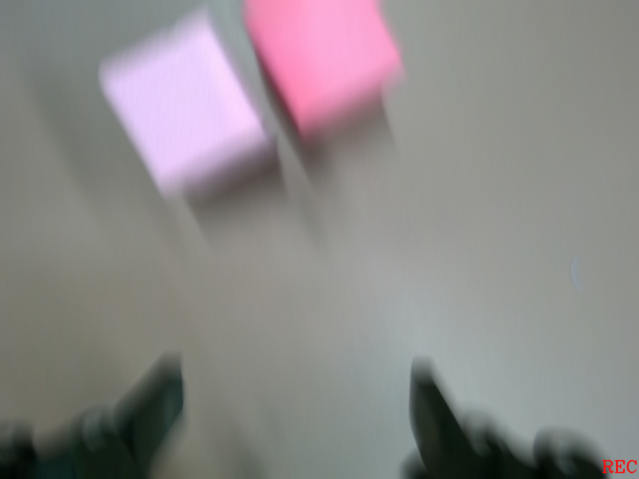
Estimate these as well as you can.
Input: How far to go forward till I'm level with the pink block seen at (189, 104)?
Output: Close to 33 millimetres.
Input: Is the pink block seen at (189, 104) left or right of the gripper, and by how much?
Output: Something like 54 millimetres to the left.
